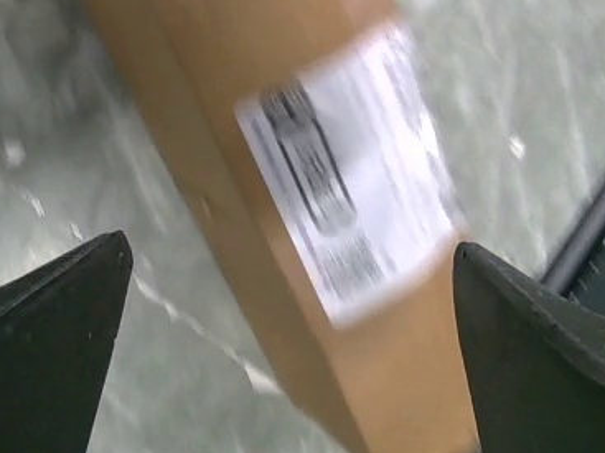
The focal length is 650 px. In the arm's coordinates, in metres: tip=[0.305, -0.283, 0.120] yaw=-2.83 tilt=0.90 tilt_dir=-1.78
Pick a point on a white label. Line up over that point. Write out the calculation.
White label: at (343, 142)
Going straight down, the gripper lands at: (146, 188)
Error right in the image ≈ 0.034 m
Error up in the image ≈ 0.022 m
Image right, in the arm's axes = (cos(yaw), sin(yaw)) = (cos(-2.83), sin(-2.83)) = (-0.952, -0.307)
Image up, in the arm's axes = (-sin(yaw), cos(yaw)) = (0.307, -0.952)
Move = error right × image right + error up × image up = 0.034 × (-0.952, -0.307) + 0.022 × (0.307, -0.952) = (-0.026, -0.031) m
Goal = tip + move = (0.305, -0.283) + (-0.026, -0.031) = (0.279, -0.314) m
Length of the move = √((-0.026)² + (-0.031)²) = 0.040 m
Lined up to begin with (within 0.02 m)? 0.040 ≥ 0.02, so no
